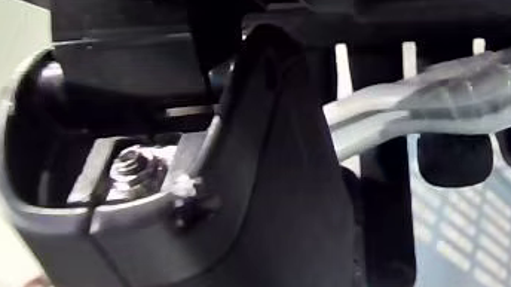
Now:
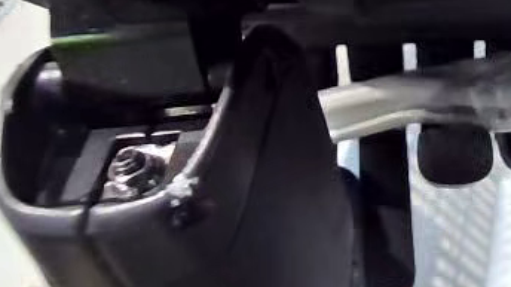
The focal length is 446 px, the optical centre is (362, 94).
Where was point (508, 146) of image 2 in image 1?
on the gripper
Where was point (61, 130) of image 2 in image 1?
on the gripper
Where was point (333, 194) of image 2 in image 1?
on the gripper
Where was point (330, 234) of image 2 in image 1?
on the gripper
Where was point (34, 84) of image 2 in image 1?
on the gripper
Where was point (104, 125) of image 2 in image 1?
on the gripper
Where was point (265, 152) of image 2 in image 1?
on the gripper
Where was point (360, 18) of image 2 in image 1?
on the gripper
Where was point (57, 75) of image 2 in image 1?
on the gripper
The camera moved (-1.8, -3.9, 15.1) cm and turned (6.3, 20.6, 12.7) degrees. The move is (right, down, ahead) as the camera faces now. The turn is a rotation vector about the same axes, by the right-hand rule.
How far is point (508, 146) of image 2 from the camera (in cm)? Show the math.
Same point in image 1: it moves with the camera, so can't triangulate
Estimated depth ≈ 12.6 cm
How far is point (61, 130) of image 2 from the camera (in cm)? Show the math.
Same point in image 1: it moves with the camera, so can't triangulate
Estimated depth ≈ 6.1 cm
